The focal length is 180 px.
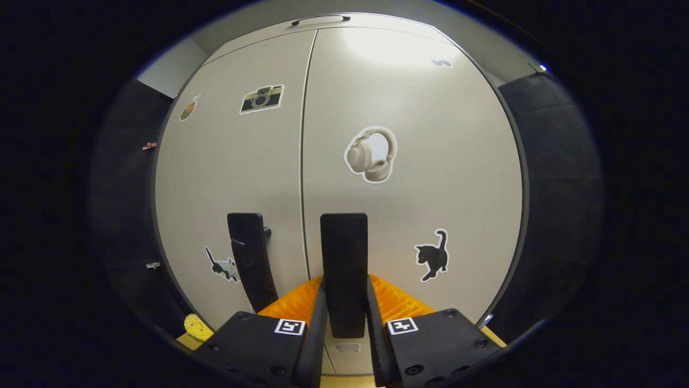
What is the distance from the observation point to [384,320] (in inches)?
2.63

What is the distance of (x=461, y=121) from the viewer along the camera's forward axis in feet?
0.528

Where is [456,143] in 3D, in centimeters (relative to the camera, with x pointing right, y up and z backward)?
(12.8, 6.7, -16.1)

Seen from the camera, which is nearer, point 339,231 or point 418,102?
point 339,231

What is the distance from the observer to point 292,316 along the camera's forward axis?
7.2 cm

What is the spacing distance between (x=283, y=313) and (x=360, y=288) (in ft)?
0.194

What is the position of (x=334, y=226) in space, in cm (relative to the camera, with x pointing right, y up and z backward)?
(-0.7, -2.4, -11.3)

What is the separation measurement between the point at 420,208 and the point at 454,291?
13.9cm

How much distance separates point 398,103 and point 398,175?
9.6cm

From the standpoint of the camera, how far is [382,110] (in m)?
0.165

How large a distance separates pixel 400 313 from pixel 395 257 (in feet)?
0.312

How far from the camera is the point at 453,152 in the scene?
0.530 feet

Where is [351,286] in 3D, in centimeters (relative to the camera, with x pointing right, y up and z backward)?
(0.5, -7.5, -10.9)

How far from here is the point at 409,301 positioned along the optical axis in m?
0.084

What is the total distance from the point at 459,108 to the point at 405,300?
0.799 ft

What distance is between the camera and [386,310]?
0.078 m

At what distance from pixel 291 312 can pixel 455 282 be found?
0.188 metres

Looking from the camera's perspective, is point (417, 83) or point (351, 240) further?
point (417, 83)

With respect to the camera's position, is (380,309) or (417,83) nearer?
(380,309)

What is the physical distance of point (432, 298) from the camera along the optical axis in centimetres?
15.4

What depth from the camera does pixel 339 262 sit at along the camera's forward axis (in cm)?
11.1
